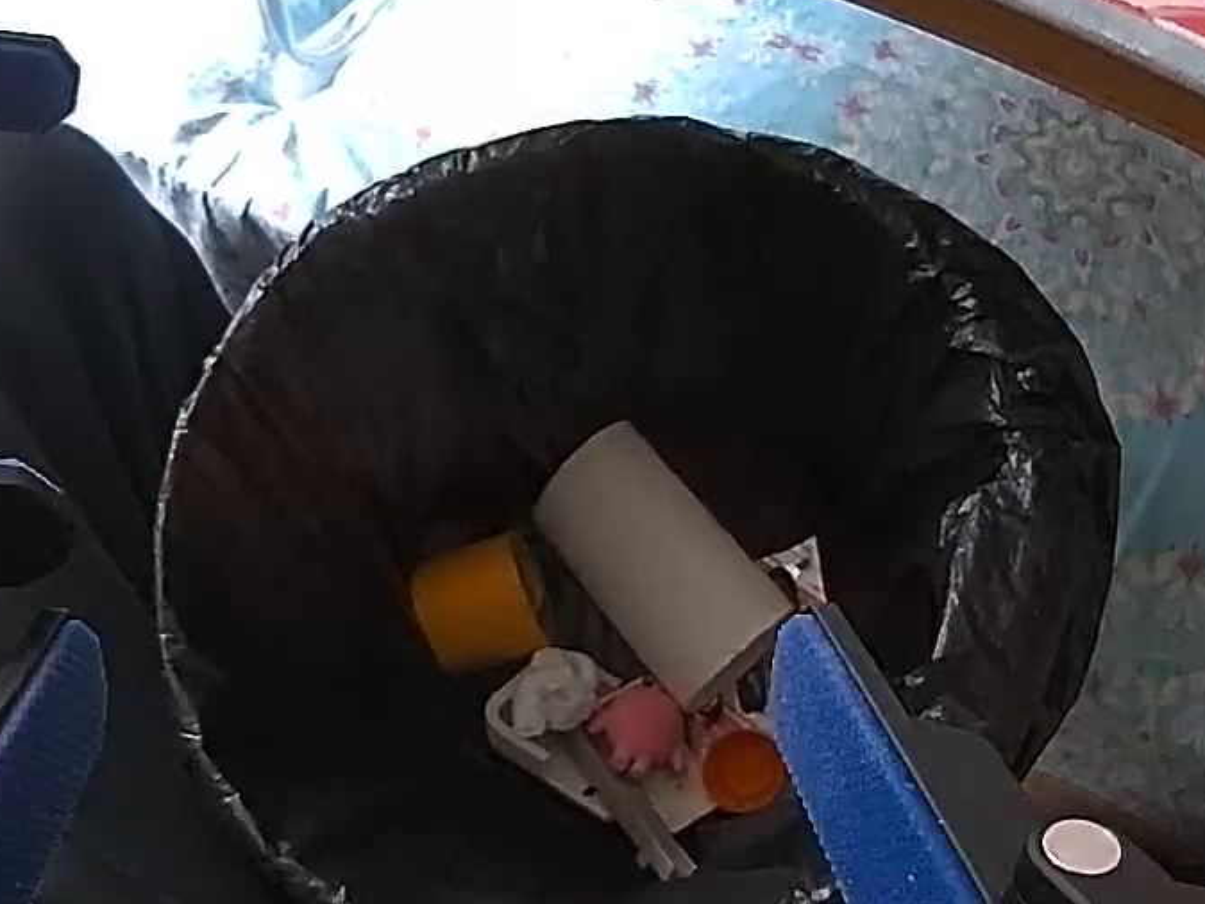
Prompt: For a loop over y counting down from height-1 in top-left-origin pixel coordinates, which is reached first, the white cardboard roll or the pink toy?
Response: the pink toy

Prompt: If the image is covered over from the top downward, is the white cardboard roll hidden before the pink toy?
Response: yes

